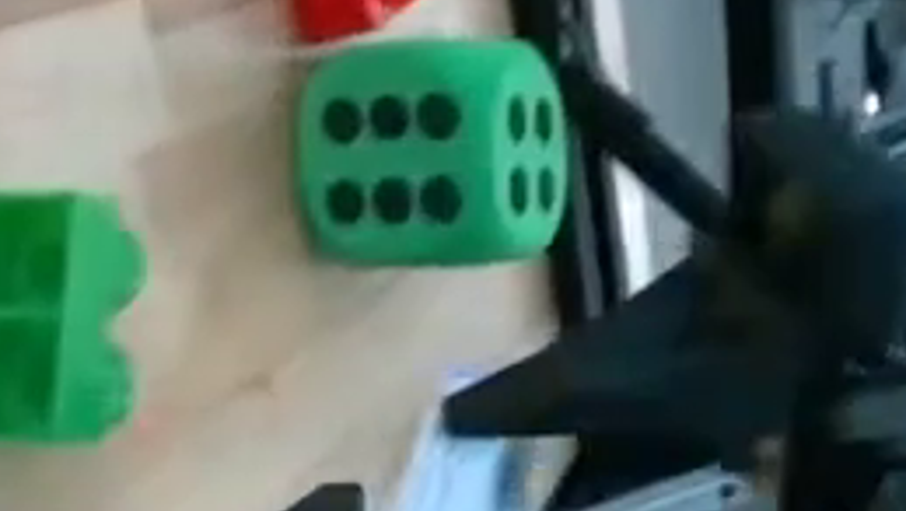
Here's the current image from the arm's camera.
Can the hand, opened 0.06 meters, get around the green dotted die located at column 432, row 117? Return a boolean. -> false
